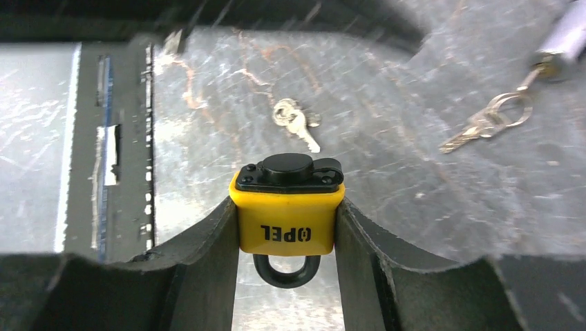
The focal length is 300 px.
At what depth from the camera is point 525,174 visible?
0.177 meters

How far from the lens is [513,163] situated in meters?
0.180

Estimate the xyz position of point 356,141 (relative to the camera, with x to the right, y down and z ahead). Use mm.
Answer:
(48, -19, 221)

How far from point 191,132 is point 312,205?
0.197 meters

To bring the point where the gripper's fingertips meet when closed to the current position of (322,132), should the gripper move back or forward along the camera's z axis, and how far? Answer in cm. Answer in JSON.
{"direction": "forward", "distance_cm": 8.3}

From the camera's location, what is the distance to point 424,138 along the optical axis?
0.667 ft

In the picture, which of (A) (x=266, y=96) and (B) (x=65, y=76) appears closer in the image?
(A) (x=266, y=96)

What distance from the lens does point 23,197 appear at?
0.353m

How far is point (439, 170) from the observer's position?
195 millimetres

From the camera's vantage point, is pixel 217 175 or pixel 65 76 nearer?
pixel 217 175

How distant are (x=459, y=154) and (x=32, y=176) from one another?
1.483 ft

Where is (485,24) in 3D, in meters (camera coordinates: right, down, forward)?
(0.136, -0.100, 0.207)

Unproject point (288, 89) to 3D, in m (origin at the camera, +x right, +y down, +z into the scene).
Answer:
(-0.003, -0.066, 0.255)

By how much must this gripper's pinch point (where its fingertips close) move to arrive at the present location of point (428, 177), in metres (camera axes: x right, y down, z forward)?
(0.092, -0.009, 0.047)

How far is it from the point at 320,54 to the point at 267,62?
0.164ft

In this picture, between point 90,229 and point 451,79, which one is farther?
point 90,229

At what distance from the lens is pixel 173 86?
309 millimetres

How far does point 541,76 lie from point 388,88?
9.0 cm

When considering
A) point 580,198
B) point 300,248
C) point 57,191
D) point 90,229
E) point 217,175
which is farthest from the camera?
point 57,191

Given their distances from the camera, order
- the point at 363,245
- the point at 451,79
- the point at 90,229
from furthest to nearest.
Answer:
the point at 90,229
the point at 451,79
the point at 363,245

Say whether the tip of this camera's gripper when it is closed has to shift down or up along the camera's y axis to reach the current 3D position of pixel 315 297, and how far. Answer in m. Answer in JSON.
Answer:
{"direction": "down", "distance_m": 0.073}

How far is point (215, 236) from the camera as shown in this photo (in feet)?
0.302

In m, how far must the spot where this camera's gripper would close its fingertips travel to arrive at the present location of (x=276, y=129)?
0.111

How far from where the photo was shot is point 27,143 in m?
0.379

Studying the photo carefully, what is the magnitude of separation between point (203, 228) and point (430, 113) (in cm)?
17.5

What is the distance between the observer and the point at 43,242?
0.320m

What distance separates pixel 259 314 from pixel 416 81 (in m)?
0.204
